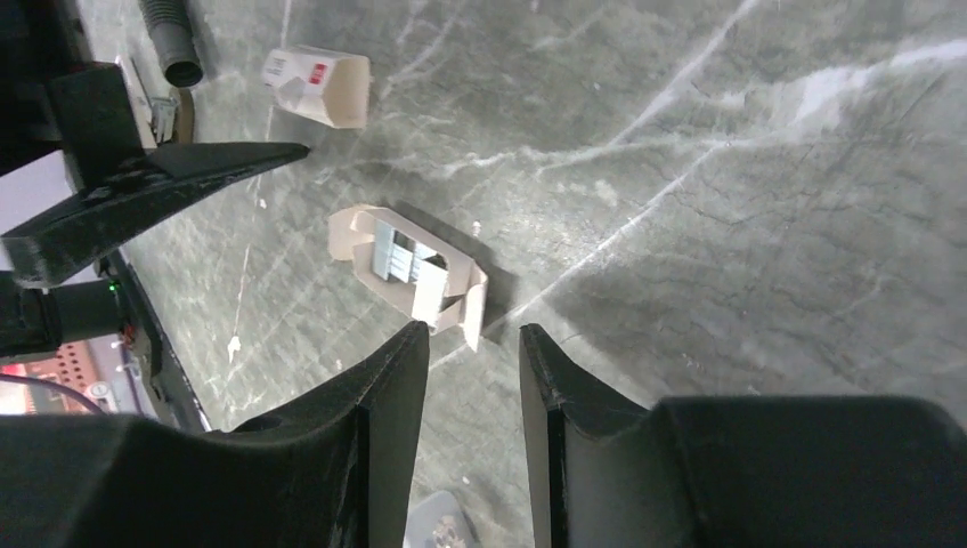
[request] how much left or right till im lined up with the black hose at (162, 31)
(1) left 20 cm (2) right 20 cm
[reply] 1
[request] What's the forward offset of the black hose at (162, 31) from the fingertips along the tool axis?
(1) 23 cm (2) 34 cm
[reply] 1
